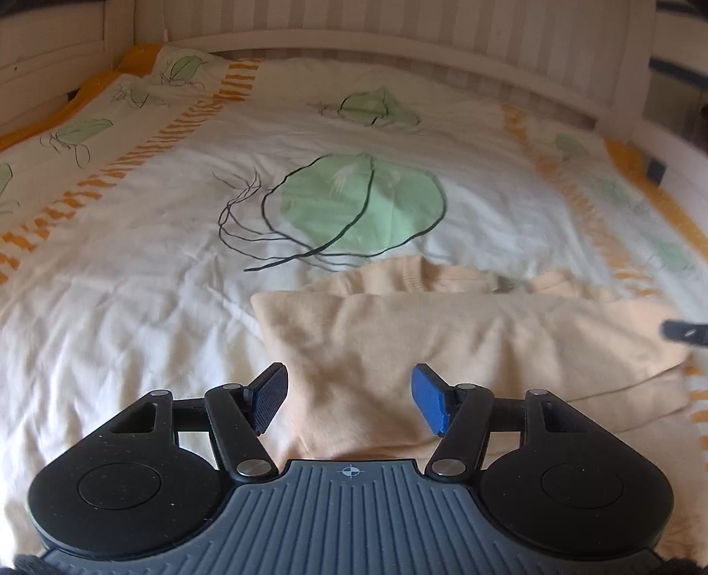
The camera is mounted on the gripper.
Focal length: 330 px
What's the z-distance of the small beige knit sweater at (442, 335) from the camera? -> The depth is 237 millimetres.
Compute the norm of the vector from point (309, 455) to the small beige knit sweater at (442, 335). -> Around 129 millimetres.
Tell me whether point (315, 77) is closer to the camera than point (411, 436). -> no
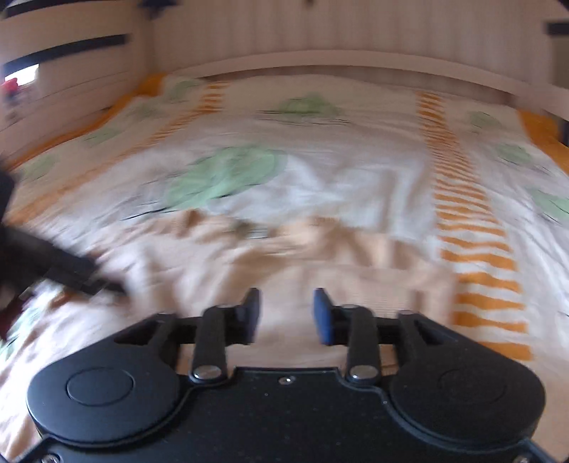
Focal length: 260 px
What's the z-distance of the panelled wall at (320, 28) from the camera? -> The depth is 855 millimetres.
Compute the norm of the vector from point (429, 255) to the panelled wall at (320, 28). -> Around 1058 millimetres.
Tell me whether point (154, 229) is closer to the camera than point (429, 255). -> no
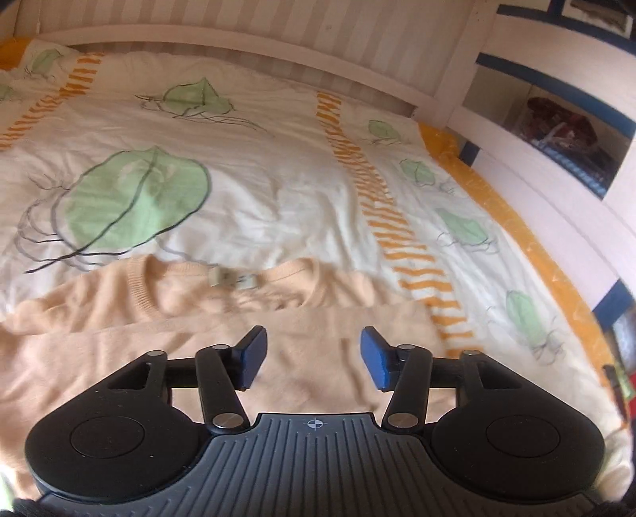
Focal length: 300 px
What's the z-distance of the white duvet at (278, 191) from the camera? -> The depth is 459 millimetres.
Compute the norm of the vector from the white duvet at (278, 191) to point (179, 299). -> Around 267 millimetres.
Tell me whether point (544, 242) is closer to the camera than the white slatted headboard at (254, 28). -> yes
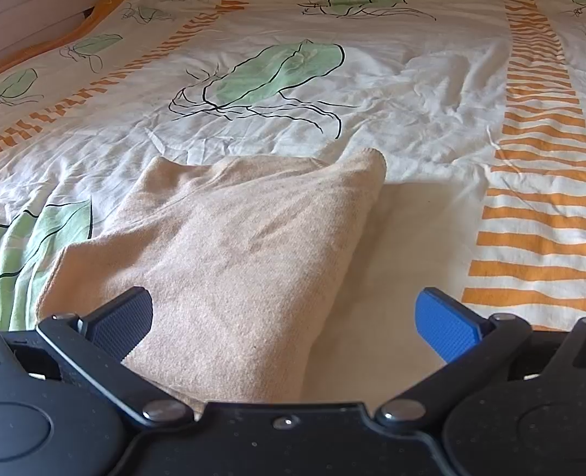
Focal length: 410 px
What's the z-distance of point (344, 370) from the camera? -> The depth is 211 millimetres.
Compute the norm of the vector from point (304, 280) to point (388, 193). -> Around 139 millimetres.
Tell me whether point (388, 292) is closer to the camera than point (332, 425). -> no
